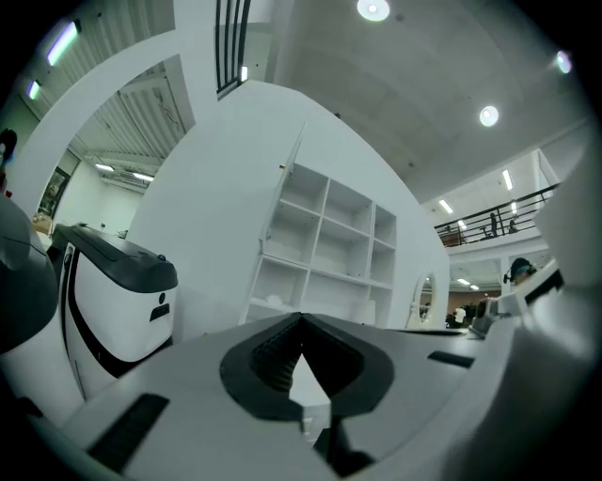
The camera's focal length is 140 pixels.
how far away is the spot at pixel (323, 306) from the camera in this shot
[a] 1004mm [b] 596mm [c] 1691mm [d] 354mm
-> [a]
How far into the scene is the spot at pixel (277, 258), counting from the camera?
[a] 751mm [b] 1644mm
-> [a]
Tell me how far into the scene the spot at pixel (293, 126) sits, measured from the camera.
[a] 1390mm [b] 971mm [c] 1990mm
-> [a]
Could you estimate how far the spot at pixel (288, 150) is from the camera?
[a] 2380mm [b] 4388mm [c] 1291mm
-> [c]
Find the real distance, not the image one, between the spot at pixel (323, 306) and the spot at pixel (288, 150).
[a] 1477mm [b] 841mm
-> [a]
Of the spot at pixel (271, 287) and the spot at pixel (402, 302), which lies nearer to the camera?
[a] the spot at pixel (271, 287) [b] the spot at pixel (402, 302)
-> [a]
